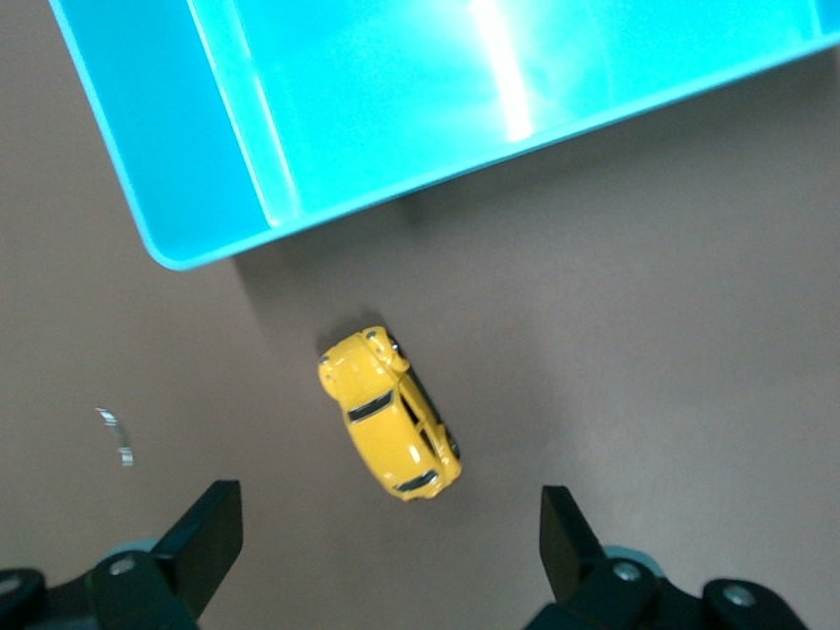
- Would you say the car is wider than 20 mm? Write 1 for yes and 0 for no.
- 1
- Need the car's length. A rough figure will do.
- 104 mm
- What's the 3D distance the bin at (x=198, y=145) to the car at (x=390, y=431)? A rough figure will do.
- 174 mm
